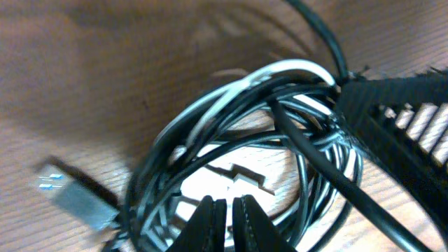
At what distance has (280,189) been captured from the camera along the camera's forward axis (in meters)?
0.139

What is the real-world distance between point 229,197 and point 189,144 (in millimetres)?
41

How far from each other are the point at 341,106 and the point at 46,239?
0.161 metres

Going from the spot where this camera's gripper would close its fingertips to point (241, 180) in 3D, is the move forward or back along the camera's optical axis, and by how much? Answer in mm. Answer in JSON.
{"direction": "forward", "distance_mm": 34}

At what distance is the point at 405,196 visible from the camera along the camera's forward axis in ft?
0.554

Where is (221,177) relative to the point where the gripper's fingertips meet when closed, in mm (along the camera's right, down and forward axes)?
(-1, -5, 32)

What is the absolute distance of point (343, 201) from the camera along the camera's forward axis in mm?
156

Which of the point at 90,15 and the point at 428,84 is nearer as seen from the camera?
the point at 428,84

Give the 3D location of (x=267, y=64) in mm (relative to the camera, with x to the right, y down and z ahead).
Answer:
(22, -32, 119)

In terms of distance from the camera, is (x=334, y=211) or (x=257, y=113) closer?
(x=257, y=113)

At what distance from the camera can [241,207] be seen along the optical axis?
8.3 centimetres

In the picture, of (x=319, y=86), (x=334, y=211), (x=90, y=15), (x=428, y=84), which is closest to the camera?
(x=428, y=84)

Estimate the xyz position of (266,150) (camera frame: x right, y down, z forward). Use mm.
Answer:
(24, 14, 130)

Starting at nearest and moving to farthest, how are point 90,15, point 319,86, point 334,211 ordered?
point 90,15 < point 319,86 < point 334,211

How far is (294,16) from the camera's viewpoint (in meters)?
0.116

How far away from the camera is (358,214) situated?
0.537 ft

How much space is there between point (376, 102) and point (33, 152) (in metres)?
0.151

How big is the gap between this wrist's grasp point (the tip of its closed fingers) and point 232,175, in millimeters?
35

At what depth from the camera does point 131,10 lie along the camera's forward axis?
0.325 ft

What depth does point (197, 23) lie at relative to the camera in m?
0.107

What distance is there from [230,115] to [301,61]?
1.81 inches

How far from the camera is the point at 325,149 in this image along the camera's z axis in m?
0.126

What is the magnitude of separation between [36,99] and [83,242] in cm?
7.9

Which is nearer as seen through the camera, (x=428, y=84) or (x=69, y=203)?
(x=428, y=84)

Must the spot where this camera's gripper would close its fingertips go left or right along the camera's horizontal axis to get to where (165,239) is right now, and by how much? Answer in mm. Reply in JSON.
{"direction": "left", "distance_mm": 33}

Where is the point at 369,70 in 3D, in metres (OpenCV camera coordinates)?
(0.085, -0.033, 0.133)

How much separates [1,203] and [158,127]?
83 mm
